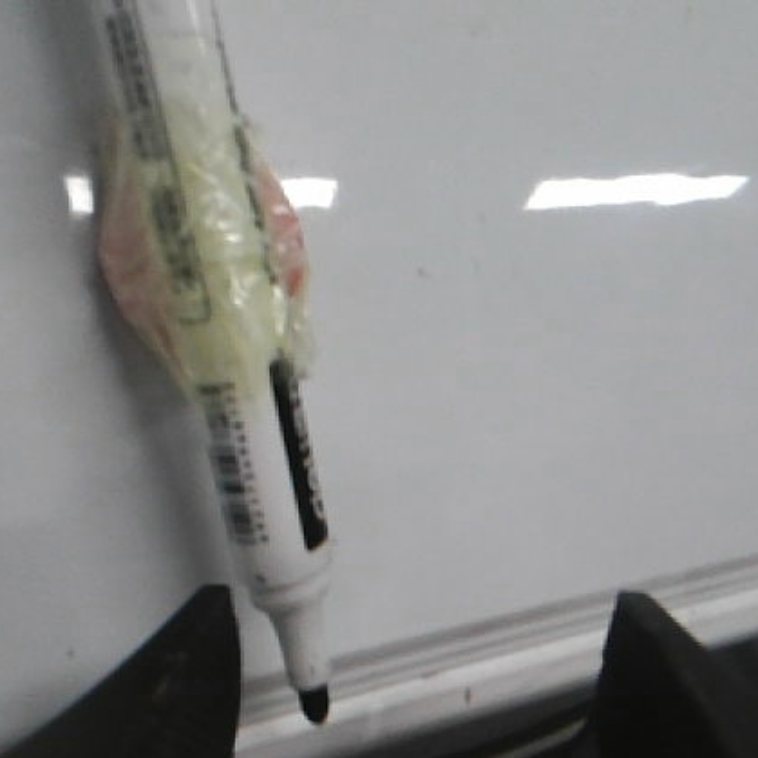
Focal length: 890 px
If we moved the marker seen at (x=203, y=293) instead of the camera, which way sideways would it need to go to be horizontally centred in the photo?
right
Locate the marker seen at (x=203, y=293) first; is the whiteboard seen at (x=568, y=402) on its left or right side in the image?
right
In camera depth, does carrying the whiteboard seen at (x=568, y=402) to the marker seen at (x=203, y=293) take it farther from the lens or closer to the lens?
closer
